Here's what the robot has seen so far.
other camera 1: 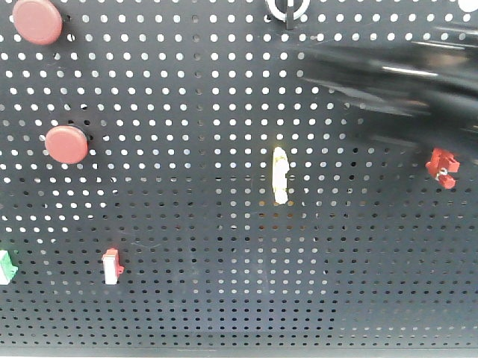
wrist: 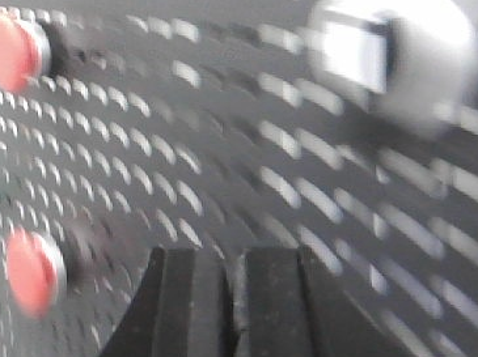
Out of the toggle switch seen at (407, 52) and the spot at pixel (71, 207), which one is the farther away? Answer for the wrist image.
The spot at pixel (71, 207).
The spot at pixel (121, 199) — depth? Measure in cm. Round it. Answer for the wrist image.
About 29 cm.
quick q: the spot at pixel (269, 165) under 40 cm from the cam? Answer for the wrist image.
Yes.
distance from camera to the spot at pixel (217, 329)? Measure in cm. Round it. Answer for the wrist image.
About 9 cm.
